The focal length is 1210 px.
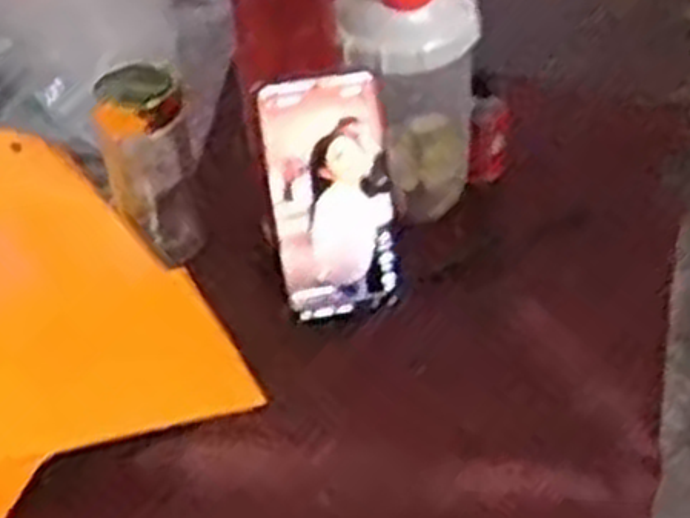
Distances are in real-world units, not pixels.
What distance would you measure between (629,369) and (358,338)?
17.7cm

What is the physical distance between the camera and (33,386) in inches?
26.18

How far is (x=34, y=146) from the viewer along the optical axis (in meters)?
0.833

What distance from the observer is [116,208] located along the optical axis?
838 mm

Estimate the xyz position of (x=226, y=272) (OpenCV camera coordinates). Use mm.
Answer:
(-80, 9, 814)

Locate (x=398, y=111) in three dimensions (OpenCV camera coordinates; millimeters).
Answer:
(38, -105, 854)

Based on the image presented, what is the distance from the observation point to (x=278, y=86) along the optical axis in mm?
712

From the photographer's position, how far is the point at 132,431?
0.682m

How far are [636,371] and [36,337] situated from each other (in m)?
0.382

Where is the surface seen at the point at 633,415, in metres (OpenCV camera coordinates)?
(0.171, 0.093, 0.729)

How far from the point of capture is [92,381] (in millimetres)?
684

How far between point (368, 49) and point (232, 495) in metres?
0.280

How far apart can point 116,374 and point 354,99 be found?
0.215m

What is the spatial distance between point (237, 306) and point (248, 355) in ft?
0.110

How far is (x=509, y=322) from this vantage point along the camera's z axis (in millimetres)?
766

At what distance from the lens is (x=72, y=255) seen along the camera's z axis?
0.724 meters

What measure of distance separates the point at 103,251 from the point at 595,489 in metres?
0.324

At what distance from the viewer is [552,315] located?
0.769 meters
